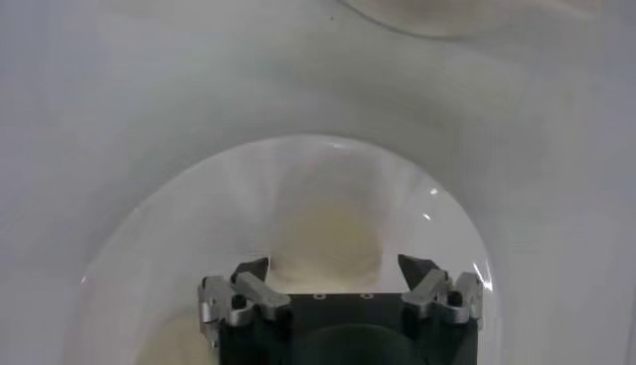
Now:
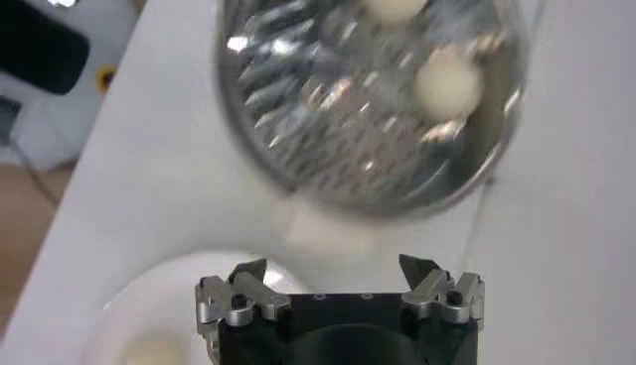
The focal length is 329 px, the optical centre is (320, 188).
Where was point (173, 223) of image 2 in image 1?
[190, 104]
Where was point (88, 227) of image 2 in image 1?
[25, 129]
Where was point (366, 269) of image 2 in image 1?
[531, 150]
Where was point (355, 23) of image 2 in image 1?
out of view
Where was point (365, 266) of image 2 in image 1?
[529, 146]
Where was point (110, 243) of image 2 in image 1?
[78, 156]
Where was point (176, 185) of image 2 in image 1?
[181, 29]
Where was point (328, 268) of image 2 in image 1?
[473, 156]
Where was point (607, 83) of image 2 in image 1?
out of view
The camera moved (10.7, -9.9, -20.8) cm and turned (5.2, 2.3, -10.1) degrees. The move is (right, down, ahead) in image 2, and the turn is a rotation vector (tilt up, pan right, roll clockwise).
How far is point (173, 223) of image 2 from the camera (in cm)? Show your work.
In image 1: (190, 104)
Lens distortion: small
With the camera's turn undone = (190, 104) rotated by (-5.2, -2.3, 10.1) degrees = (192, 112)
Shift in y = 112 - 223 = -111 px
Pixels from centre = 112 - 188 = -76 px
Depth = (focal length × move down - pixels from centre × move ahead) / shift = (329 × (-9.9) - (-76) × (-20.8)) / (-111) = (-3257.1 - 1580.8) / (-111) = -4837.9 / (-111) = 43.6 cm
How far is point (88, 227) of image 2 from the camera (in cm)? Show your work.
In image 1: (25, 129)
Lens distortion: small
With the camera's turn undone = (25, 129) rotated by (-5.2, -2.3, 10.1) degrees = (19, 105)
Shift in y = 105 - 227 = -122 px
Pixels from centre = 105 - 188 = -83 px
Depth = (focal length × move down - pixels from centre × move ahead) / shift = (329 × (-9.9) - (-83) × (-20.8)) / (-122) = (-3257.1 - 1726.4) / (-122) = -4983.5 / (-122) = 40.8 cm
